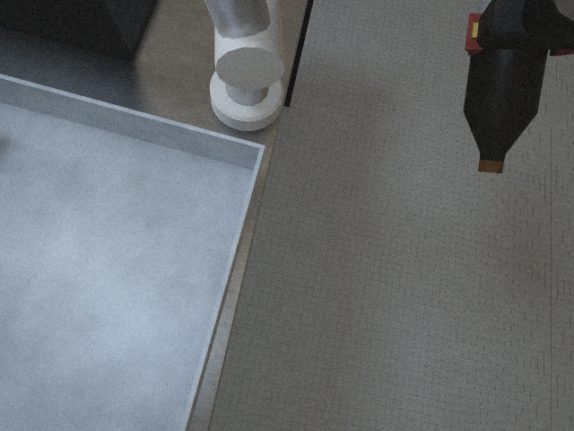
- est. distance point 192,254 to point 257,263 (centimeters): 64.4
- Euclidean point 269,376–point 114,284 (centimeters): 69.0
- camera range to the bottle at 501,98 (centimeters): 49.9
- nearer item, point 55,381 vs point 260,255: point 55,381
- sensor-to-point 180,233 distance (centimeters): 52.5
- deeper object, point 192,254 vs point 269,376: point 269,376
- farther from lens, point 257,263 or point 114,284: point 257,263
